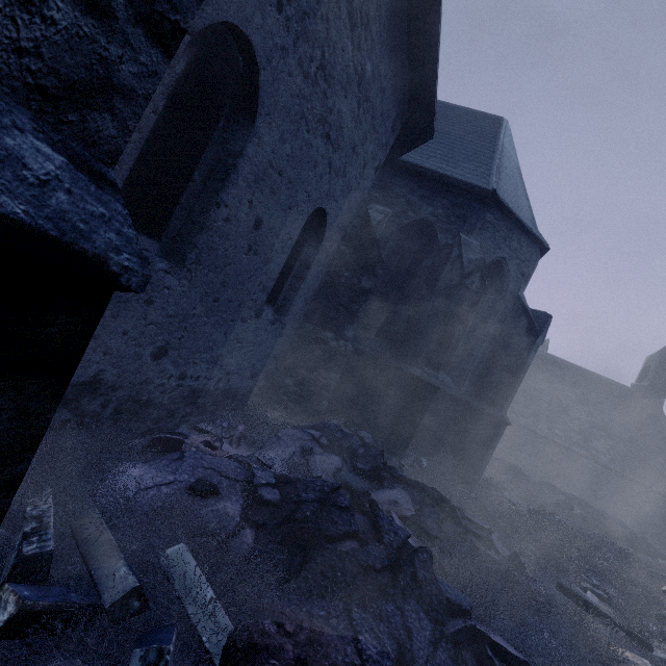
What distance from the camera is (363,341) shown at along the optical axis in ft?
30.4

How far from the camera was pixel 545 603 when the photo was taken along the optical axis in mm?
4270

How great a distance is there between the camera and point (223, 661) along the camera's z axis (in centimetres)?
180

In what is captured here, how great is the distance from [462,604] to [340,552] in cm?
137

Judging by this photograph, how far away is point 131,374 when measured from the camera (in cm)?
345

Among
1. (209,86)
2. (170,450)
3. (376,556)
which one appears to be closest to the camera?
(376,556)

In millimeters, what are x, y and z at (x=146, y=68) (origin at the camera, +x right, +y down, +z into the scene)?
(-520, -737, 927)

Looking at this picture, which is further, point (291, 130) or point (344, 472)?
point (344, 472)

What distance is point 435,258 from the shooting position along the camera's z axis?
30.0 ft

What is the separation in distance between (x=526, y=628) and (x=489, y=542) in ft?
7.20

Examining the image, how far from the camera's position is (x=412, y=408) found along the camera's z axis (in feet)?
24.3

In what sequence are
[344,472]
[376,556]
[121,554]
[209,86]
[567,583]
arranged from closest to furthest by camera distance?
[121,554], [376,556], [209,86], [344,472], [567,583]

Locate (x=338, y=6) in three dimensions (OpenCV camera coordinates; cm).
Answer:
(7, -374, 382)

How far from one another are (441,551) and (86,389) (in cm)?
446

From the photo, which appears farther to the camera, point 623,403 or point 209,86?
point 623,403

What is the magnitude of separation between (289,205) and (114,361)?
297 centimetres

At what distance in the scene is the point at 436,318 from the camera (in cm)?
788

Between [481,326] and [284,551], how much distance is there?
8691 mm

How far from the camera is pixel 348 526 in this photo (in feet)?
10.1

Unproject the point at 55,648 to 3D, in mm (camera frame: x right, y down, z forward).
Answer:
(-1312, 1494, 1575)

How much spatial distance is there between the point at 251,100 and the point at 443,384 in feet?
26.5

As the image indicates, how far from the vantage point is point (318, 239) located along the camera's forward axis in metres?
6.25

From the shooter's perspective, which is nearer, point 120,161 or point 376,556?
point 120,161
